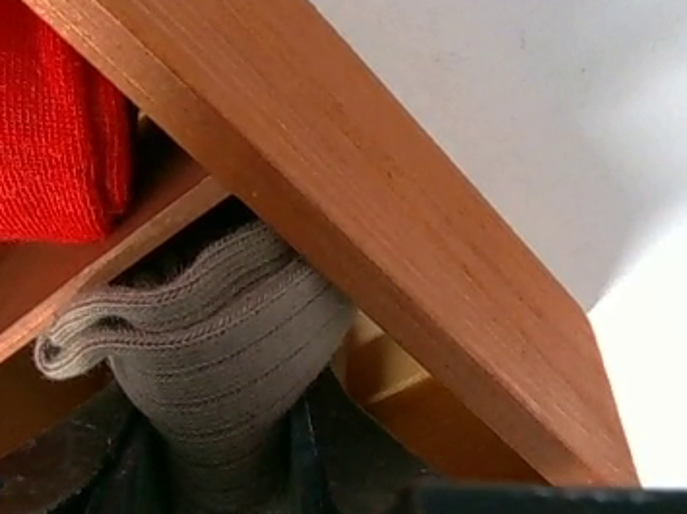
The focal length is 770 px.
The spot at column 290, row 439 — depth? Roughly 10.6 cm.
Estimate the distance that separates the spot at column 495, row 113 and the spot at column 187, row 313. Best guess: 6.6 cm.
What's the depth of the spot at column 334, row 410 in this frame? About 10.1 cm from the camera.
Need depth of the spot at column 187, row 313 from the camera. Estimated at 9.5 cm.
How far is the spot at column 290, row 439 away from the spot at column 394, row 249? Best guess: 3.2 cm.
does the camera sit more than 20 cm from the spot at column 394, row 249 no
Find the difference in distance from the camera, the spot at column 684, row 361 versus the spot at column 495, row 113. Approximately 3.6 cm.
